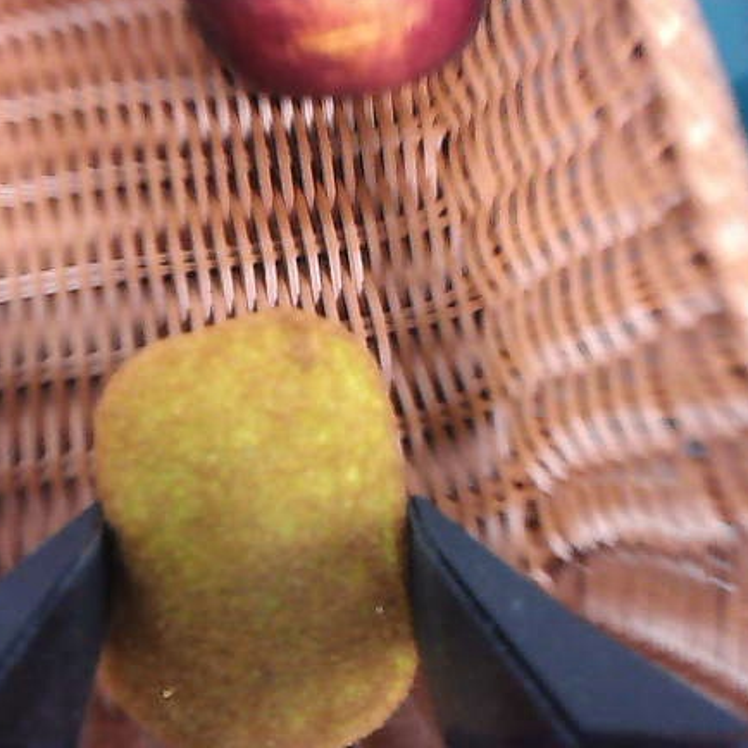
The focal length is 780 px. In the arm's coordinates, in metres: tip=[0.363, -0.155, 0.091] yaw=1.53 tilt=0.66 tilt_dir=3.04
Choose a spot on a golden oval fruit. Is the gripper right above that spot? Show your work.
Golden oval fruit: pixel (257, 542)
Going straight down, the gripper lands at: (267, 523)
Offset right in the picture ≈ -0.003 m
Offset up in the picture ≈ -0.003 m
Picture right, in the arm's axes = (cos(yaw), sin(yaw)) = (cos(1.53), sin(1.53)) = (0.041, 0.999)
Picture up, in the arm's axes = (-sin(yaw), cos(yaw)) = (-0.999, 0.041)
Move = offset right * picture right + offset up * picture up = -0.003 * (0.041, 0.999) + (-0.003) * (-0.999, 0.041) = (0.003, -0.003) m
Goal = tip + move = (0.363, -0.155) + (0.003, -0.003) = (0.366, -0.158) m
Length of the move = sqrt(0.003^2 + (-0.003)^2) = 0.004 m
Lined up (within 0.02 m)? 0.004 < 0.02, so yes
